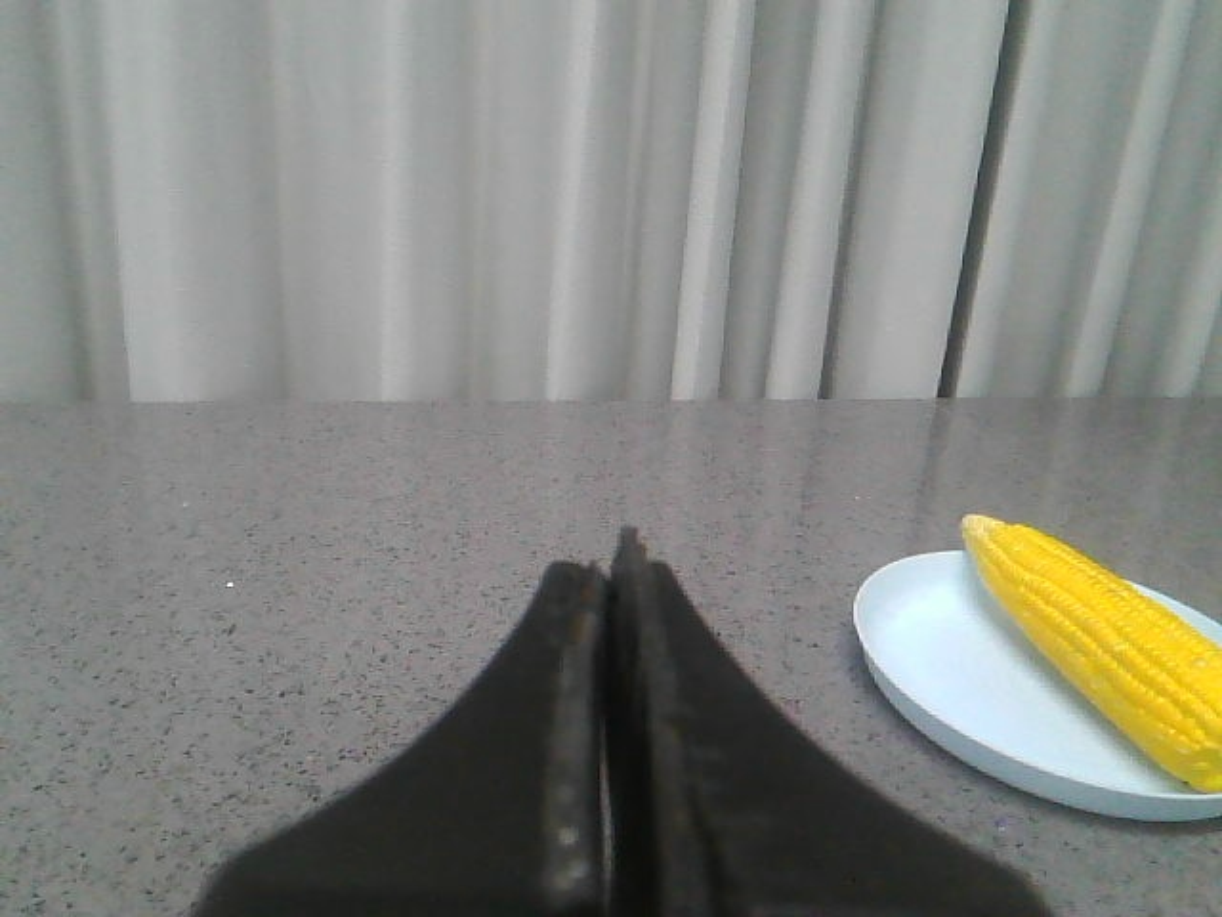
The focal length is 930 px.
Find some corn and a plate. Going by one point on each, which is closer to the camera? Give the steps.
Corn: at (1121, 648), depth ≈ 38.8 cm
Plate: at (957, 667), depth ≈ 43.2 cm
Comparison: 38.8 < 43.2
Closer: corn
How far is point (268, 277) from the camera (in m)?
0.713
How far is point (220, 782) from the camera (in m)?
0.343
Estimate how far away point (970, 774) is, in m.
0.368
